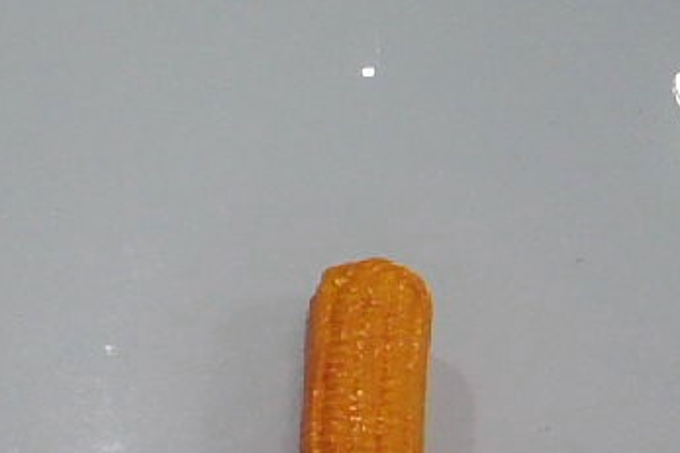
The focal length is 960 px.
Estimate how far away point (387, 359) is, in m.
0.333
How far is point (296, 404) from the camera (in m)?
0.372
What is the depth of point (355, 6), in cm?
54.1
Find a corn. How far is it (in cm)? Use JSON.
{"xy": [369, 330], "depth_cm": 34.0}
